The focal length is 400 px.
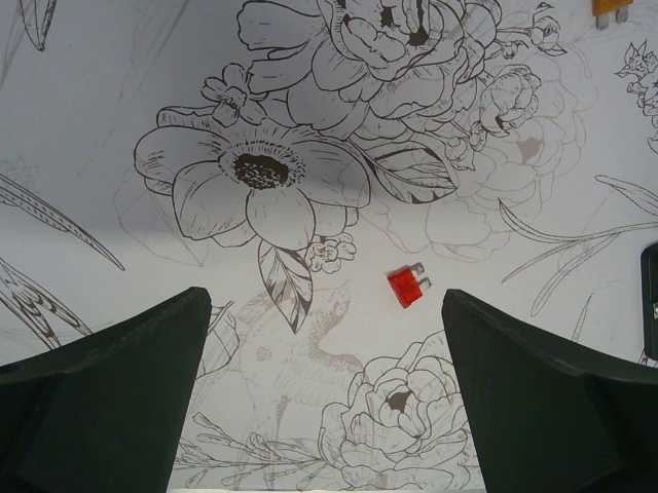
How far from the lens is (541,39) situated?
178 mm

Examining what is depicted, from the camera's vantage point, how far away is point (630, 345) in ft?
0.856

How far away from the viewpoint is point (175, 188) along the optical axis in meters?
0.169

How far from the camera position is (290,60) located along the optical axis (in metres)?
0.160

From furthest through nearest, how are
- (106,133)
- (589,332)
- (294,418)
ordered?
(589,332)
(294,418)
(106,133)

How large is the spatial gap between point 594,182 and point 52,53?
0.251m

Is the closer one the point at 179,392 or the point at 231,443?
the point at 179,392

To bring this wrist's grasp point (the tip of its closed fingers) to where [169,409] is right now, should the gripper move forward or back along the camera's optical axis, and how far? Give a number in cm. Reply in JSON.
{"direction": "back", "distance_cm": 3.5}

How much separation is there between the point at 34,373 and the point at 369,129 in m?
0.147

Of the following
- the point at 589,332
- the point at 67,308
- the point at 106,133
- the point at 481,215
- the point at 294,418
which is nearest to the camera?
the point at 106,133

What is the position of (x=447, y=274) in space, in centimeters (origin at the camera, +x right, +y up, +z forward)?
(6.2, -1.4, 21.2)

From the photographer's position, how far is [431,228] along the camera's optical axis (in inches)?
7.88

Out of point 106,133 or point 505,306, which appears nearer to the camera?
point 106,133

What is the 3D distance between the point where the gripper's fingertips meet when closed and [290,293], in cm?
4.9

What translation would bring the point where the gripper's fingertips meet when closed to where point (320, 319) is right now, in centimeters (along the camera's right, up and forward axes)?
(0.2, -1.9, 5.6)

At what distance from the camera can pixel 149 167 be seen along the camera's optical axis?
0.164m

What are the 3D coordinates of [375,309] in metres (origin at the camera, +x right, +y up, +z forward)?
(0.024, -0.032, 0.210)

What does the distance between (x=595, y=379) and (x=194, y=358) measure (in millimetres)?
116

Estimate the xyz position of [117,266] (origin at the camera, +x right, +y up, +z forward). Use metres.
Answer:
(-0.093, -0.008, 0.175)

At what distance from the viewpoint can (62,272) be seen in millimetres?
171

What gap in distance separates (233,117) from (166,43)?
0.035m

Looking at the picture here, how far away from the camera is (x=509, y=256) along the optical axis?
0.216 m

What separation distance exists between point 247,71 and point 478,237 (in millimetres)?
136

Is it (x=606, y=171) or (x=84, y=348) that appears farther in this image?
(x=606, y=171)

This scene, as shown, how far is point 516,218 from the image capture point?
0.208 meters

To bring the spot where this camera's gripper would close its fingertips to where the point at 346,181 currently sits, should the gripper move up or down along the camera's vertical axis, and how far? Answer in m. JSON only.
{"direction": "up", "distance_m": 0.048}

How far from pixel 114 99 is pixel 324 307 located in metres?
0.129
